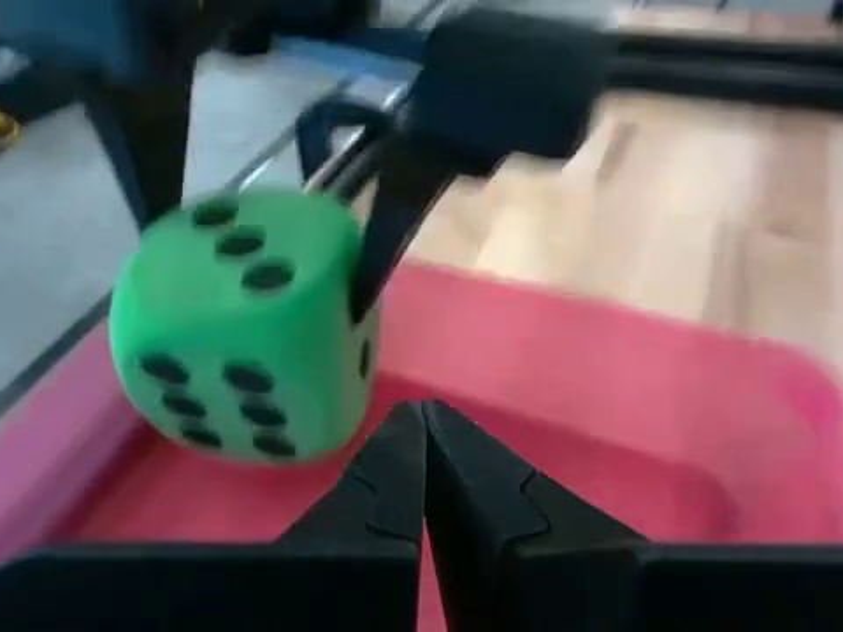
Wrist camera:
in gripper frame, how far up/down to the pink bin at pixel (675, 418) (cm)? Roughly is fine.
Down by 6 cm.
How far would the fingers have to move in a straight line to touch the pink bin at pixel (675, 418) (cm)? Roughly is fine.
About 18 cm.
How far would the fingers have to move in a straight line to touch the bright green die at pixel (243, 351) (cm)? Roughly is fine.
About 7 cm.
